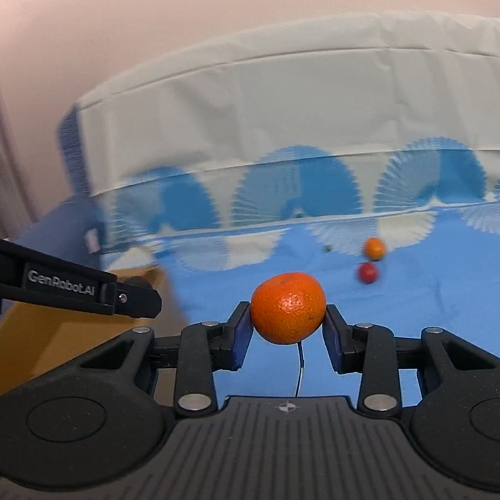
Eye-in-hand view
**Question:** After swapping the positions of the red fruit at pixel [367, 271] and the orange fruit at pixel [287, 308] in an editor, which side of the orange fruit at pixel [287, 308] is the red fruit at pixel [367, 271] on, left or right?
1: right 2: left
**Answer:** 2: left

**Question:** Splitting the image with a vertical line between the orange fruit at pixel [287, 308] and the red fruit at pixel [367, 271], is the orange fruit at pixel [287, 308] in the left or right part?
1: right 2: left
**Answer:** 2: left

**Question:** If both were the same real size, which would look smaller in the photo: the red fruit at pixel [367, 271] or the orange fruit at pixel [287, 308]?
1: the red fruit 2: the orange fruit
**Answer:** 1: the red fruit

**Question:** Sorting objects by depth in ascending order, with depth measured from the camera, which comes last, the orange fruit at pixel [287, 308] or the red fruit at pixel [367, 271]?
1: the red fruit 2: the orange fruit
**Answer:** 1: the red fruit

